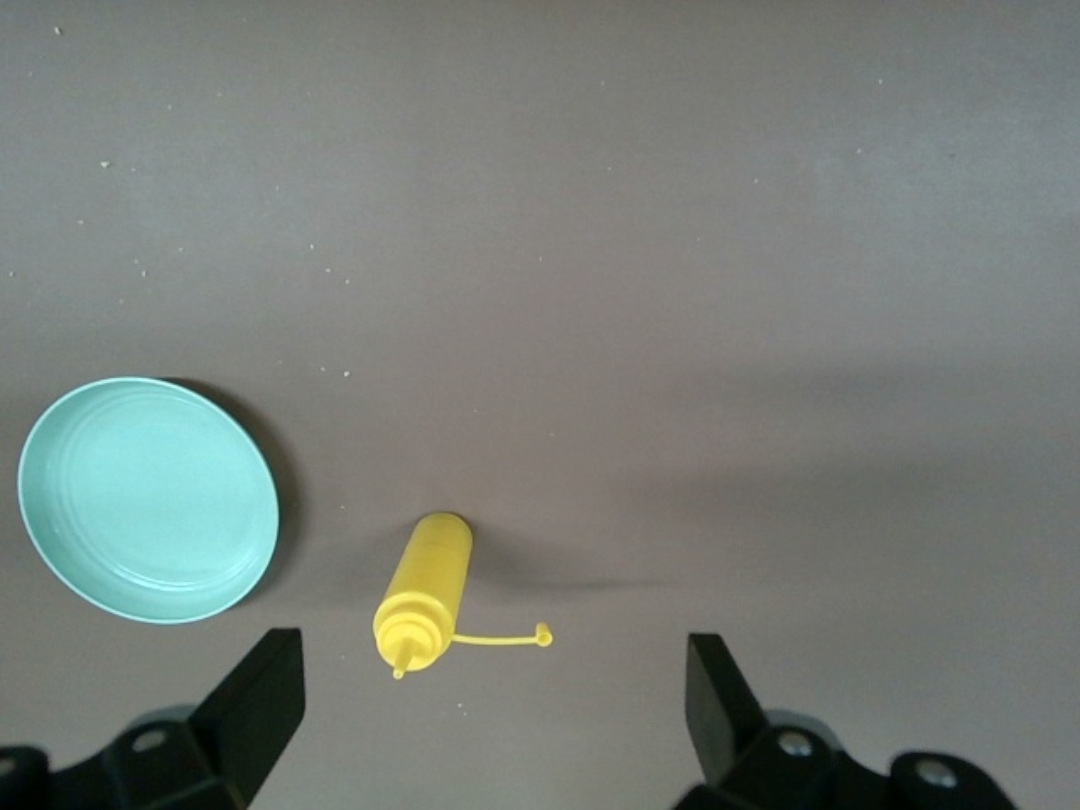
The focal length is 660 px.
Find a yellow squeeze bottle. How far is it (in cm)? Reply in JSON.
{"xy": [414, 623], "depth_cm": 37.5}
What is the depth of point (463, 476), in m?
0.511
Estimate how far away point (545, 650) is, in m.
0.543
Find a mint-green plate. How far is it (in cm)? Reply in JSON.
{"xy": [147, 498], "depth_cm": 51.5}
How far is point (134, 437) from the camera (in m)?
0.502
